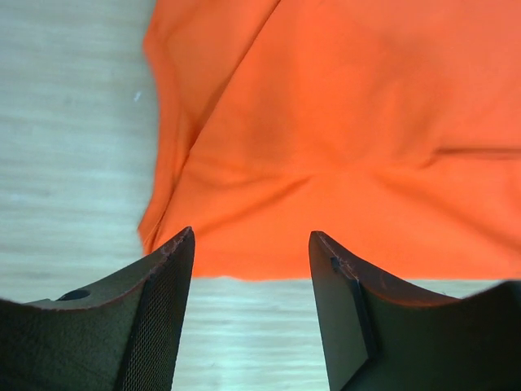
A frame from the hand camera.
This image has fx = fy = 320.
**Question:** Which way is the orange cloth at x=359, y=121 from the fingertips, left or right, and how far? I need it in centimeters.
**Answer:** 8.0 centimeters right

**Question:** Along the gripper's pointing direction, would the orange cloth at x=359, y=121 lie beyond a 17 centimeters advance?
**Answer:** no

